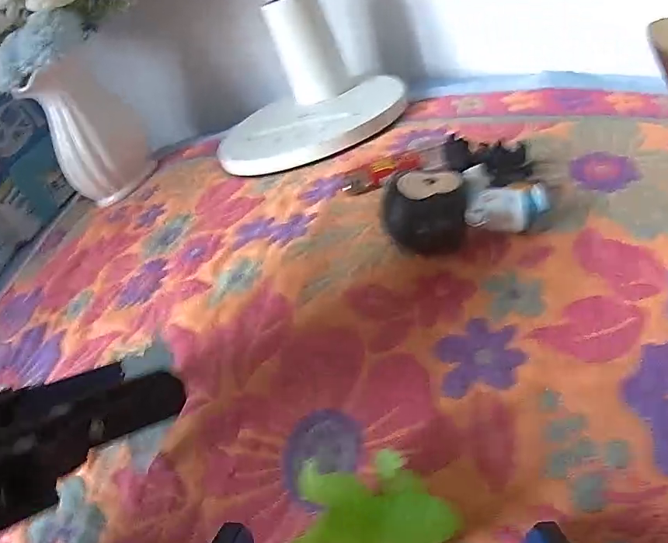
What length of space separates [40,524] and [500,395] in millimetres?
206

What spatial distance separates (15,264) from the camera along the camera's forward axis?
0.517 m

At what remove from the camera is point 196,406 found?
0.186m

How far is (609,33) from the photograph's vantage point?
13.68 inches

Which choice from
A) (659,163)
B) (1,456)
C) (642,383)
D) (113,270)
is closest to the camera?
(1,456)

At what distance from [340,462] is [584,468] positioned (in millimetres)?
76

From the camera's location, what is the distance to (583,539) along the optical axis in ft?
0.321

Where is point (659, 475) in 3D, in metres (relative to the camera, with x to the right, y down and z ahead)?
(0.091, 0.052, 0.102)

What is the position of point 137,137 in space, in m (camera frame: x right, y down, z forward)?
(-0.198, -0.147, 0.450)

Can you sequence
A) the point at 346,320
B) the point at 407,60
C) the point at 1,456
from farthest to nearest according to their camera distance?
the point at 407,60, the point at 346,320, the point at 1,456

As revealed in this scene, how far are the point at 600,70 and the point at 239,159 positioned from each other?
1.078 feet

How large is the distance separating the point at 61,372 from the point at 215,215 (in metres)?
0.143

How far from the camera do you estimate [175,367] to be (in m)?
0.211

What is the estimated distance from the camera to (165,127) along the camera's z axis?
22.32 inches

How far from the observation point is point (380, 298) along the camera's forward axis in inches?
7.82

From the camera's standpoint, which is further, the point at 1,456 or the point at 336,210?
the point at 336,210

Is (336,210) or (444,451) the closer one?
(444,451)

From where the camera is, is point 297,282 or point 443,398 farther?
point 297,282

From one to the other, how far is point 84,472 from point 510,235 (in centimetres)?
21.9

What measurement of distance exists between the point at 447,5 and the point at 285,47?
0.498 feet

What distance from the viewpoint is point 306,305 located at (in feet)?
0.693

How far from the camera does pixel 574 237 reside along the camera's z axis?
0.628 feet

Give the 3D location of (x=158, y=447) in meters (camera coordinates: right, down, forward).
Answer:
(-0.073, 0.067, 0.176)
